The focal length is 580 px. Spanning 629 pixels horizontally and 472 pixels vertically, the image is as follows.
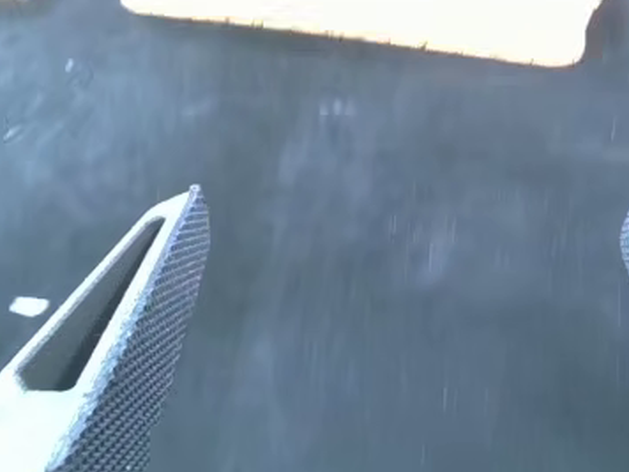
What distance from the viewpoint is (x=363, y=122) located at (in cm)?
42.4

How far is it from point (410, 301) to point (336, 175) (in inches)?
4.18

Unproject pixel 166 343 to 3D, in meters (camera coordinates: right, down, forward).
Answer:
(-0.026, 0.019, 0.105)

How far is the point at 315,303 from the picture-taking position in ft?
1.15

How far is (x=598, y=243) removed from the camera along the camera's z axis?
0.36 metres

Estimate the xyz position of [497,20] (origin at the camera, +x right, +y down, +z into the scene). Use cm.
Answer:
(14.0, -16.4, 42.6)

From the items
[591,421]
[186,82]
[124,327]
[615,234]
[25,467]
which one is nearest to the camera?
[25,467]

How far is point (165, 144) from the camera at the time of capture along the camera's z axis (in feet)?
1.40

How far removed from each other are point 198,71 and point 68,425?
0.42 metres

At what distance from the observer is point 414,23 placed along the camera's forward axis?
1.470 ft

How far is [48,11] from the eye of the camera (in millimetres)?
515

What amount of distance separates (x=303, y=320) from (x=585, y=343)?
0.17 metres

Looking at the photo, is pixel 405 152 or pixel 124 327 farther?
pixel 405 152

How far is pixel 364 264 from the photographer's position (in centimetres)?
36.1

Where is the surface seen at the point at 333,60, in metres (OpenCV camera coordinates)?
(0.016, -0.140, 0.461)

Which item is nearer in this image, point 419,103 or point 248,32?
point 419,103

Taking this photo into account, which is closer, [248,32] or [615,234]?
[615,234]

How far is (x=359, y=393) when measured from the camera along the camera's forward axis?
12.57 inches

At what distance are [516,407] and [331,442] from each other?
4.09 inches

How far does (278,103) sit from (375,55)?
9.1 centimetres

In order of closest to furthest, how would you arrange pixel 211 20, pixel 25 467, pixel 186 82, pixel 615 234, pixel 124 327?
pixel 25 467, pixel 124 327, pixel 615 234, pixel 186 82, pixel 211 20

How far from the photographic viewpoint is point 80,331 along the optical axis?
0.09 m

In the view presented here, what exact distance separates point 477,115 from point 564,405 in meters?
0.22
